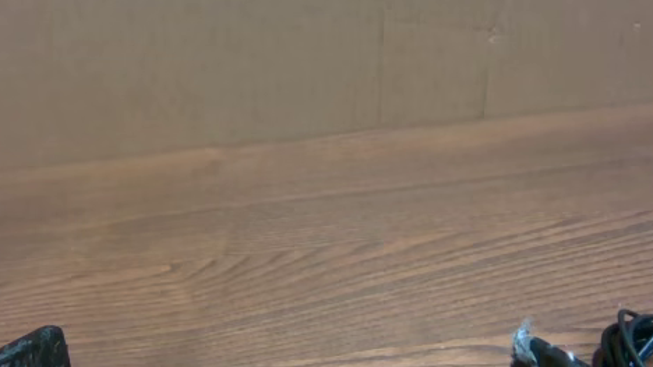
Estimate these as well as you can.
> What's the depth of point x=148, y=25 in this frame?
I'd say 53.3 cm.
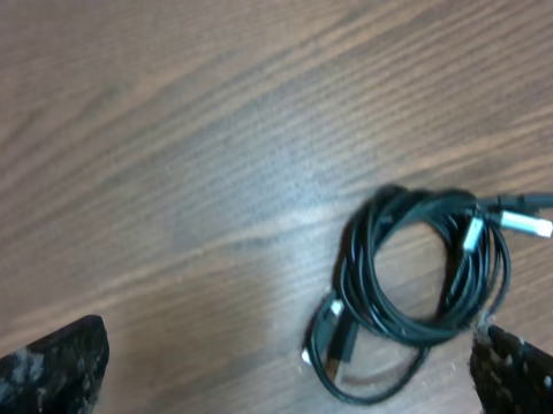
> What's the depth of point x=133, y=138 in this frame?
I'd say 24.6 cm.
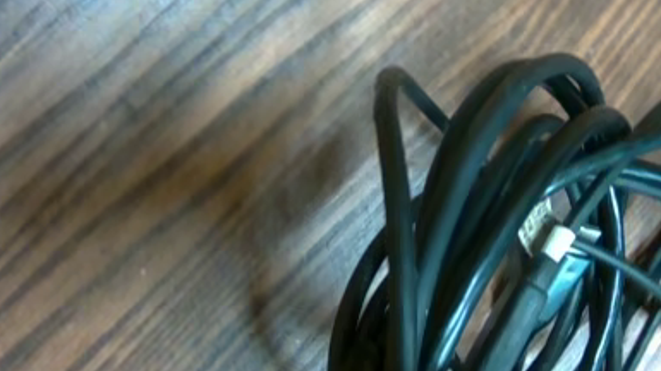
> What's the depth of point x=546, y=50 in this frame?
I'd say 14.5 cm.
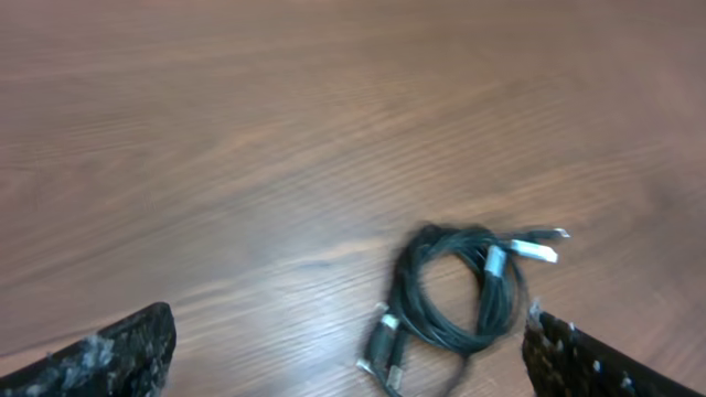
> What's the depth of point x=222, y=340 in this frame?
I'd say 23.2 cm.
